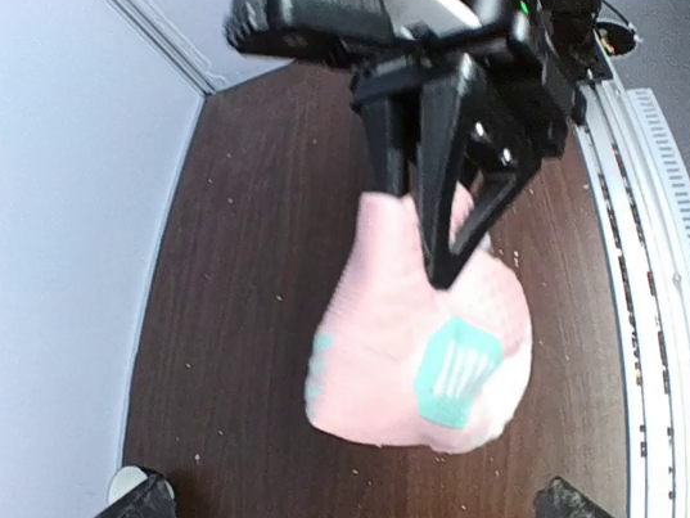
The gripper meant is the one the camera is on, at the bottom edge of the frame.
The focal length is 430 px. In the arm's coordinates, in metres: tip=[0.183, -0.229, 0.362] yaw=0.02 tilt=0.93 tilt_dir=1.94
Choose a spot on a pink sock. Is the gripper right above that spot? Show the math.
Pink sock: at (418, 364)
Spot straight below the gripper: (502, 472)
Gap right in the picture ≈ 0.002 m
Gap up in the picture ≈ 0.047 m
Picture right, in the arm's axes = (cos(yaw), sin(yaw)) = (cos(0.02), sin(0.02)) = (1.000, 0.020)
Picture up, in the arm's axes = (-sin(yaw), cos(yaw)) = (-0.020, 1.000)
Move = gap right × picture right + gap up × picture up = 0.002 × (1.000, 0.020) + 0.047 × (-0.020, 1.000) = (0.001, 0.047) m
Target = tip + move = (0.183, -0.229) + (0.001, 0.047) = (0.184, -0.182) m
Length of the move = √(0.001² + 0.047²) = 0.047 m
Lined up (within 0.02 m)? 0.047 ≥ 0.02, so no
